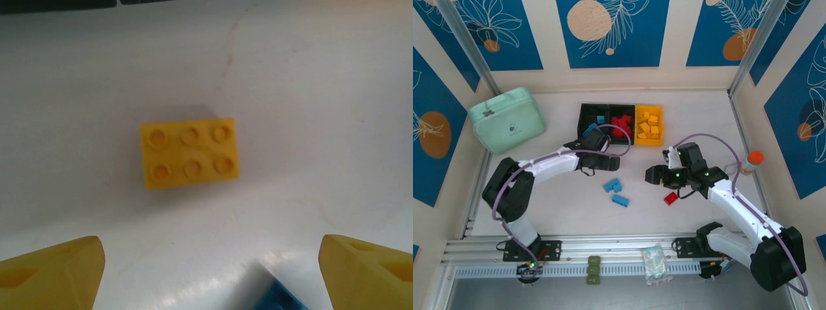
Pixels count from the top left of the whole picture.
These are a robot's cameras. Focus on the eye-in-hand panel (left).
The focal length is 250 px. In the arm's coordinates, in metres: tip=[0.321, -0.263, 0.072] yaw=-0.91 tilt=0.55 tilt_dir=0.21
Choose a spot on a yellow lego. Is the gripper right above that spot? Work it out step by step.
Yellow lego: at (188, 153)
Spot straight below the gripper: (187, 219)
Error right in the image ≈ -0.002 m
Error up in the image ≈ 0.036 m
Image right, in the arm's axes = (cos(yaw), sin(yaw)) = (cos(-0.91), sin(-0.91)) = (0.614, -0.790)
Image up, in the arm's axes = (-sin(yaw), cos(yaw)) = (0.790, 0.614)
Move = error right × image right + error up × image up = -0.002 × (0.614, -0.790) + 0.036 × (0.790, 0.614) = (0.027, 0.024) m
Goal = tip + move = (0.321, -0.263) + (0.027, 0.024) = (0.348, -0.239) m
Distance to move = √(0.027² + 0.024²) = 0.036 m
Lined up (within 0.02 m)? 0.036 ≥ 0.02, so no
